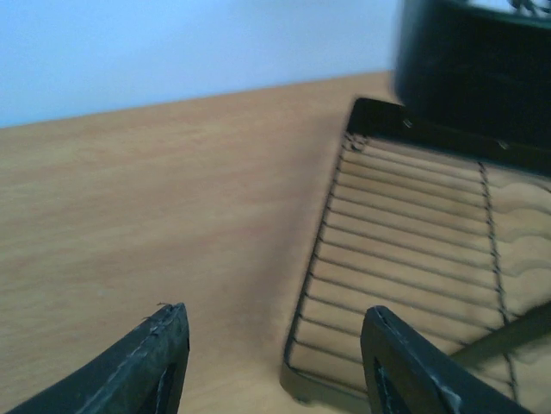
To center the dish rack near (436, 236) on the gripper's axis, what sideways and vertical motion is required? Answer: Move the gripper 15.7 cm to the right and 10.0 cm down.
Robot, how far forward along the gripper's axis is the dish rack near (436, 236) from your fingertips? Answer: Something like 21.4 cm.
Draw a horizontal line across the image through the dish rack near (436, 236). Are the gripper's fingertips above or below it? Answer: The gripper's fingertips appear below the dish rack near (436, 236) in the image.
